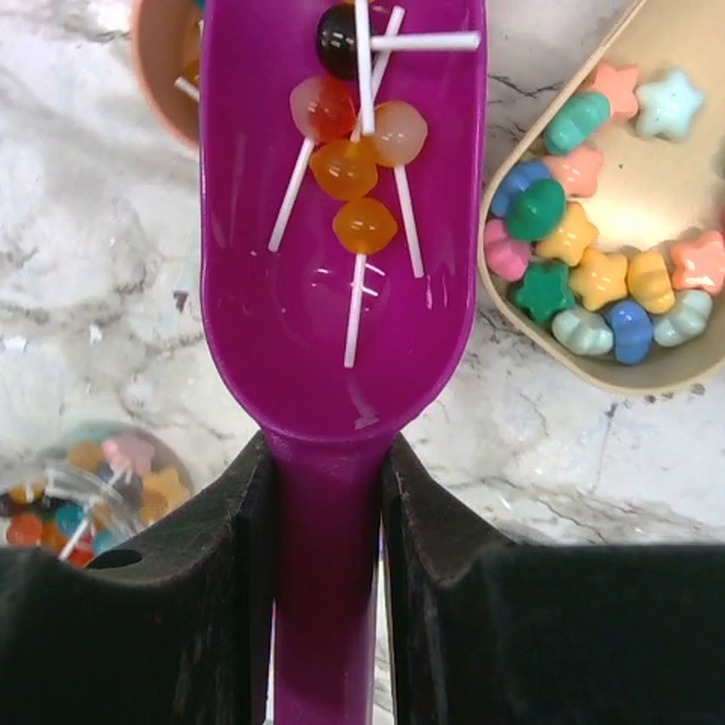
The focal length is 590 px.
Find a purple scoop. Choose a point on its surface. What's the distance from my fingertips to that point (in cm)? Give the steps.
Where the fingertips would meet: at (337, 444), depth: about 14.9 cm
Purple scoop: at (331, 419), depth: about 12.5 cm
Ahead = object depth - fingertip depth = 12.5 - 14.9 = -2.4 cm
Right of the fingertips: about 0.0 cm
Down from the fingertips: about -0.8 cm
Distance = sqrt(ahead^2 + right^2 + down^2) = sqrt((-2.4)^2 + 0.0^2 + (-0.8)^2) = 2.5 cm
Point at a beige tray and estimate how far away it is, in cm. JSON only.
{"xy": [663, 189], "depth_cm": 22.2}
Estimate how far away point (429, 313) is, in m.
0.135
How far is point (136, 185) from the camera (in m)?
0.252
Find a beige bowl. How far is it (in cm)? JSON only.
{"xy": [163, 23], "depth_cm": 20.9}
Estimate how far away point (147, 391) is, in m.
0.277
